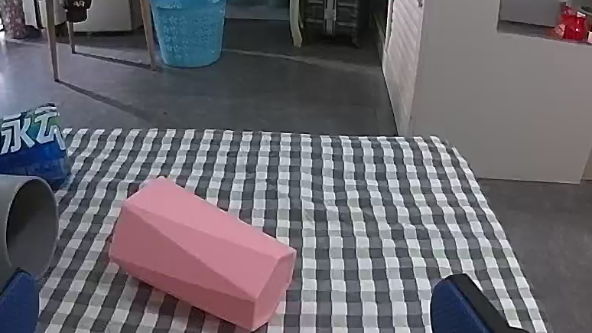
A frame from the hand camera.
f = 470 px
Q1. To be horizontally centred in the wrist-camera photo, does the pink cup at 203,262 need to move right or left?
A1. right

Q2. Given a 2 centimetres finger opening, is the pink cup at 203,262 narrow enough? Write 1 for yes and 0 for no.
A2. 0

